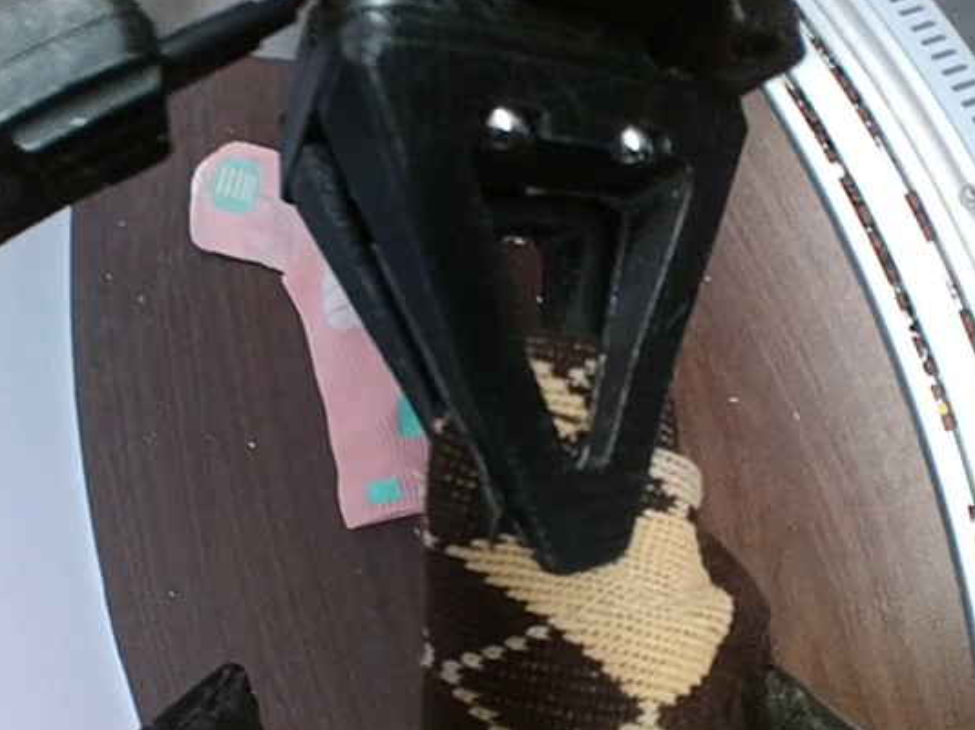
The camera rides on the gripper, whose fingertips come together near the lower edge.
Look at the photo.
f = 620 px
<question>Which side of the fingers is the tan-and-brown cloth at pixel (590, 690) on, and how far over?</question>
<answer>1.2 centimetres right</answer>
<question>Find how much the tan-and-brown cloth is above or below the end effector axis, per the wrist camera.
A) 2.0 centimetres up
B) 2.0 centimetres down</question>
<answer>A) 2.0 centimetres up</answer>
